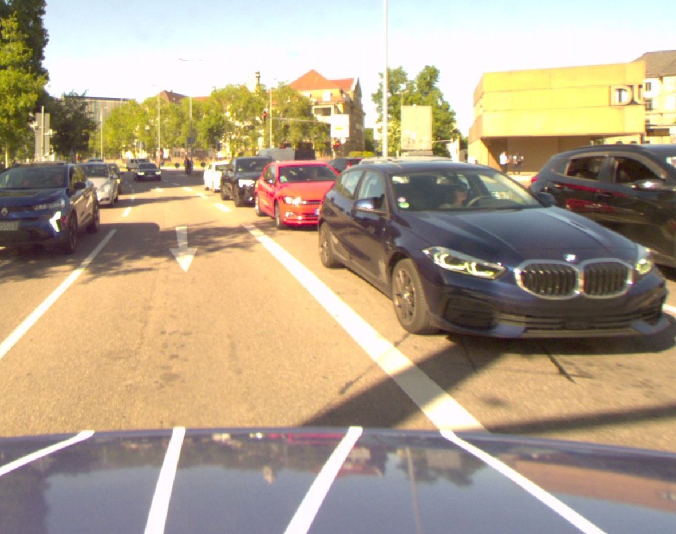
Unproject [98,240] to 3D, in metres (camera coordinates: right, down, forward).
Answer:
(-5.00, -0.43, 10.22)

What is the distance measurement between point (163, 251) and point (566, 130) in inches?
1481

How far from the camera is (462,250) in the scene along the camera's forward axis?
472 cm

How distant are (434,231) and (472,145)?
5661 centimetres

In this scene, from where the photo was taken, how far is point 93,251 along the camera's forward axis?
353 inches

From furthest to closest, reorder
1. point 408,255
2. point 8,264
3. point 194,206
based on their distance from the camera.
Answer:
point 194,206 > point 8,264 > point 408,255

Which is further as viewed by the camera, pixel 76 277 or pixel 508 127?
pixel 508 127

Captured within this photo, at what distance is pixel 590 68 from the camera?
39.9 metres

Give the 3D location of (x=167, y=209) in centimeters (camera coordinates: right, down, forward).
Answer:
(-559, -175, 1657)

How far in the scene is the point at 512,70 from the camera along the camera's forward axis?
40548 mm

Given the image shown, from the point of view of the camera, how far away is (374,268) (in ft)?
18.2

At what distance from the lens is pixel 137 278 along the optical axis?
7125mm

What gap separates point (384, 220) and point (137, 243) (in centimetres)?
627

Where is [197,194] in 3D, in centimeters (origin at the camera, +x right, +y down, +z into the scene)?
(-628, -307, 2264)

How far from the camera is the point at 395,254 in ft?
16.6

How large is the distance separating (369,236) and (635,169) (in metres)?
3.65

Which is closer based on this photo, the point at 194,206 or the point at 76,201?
the point at 76,201

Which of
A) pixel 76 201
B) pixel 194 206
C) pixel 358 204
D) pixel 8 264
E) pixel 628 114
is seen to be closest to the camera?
pixel 358 204

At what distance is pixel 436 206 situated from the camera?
743 cm

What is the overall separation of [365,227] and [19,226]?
5.19 meters

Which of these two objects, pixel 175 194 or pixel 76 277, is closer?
pixel 76 277

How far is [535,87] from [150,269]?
1527 inches

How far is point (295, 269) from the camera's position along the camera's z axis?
7995 millimetres
